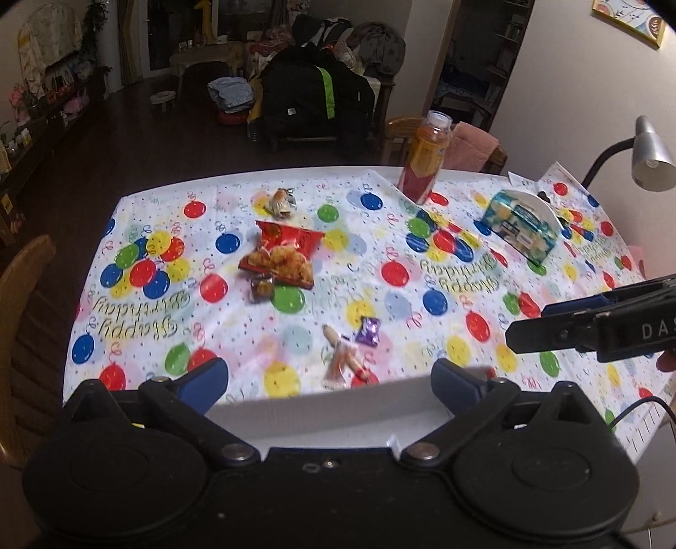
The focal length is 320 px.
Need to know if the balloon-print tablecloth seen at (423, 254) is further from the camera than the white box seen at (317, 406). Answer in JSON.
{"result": true}
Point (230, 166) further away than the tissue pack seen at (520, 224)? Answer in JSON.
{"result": true}
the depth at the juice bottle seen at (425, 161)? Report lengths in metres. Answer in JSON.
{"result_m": 0.518}
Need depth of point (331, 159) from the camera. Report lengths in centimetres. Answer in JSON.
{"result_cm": 198.3}
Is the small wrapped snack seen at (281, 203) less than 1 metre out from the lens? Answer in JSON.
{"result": true}
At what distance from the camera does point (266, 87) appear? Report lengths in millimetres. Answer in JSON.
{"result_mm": 1554}
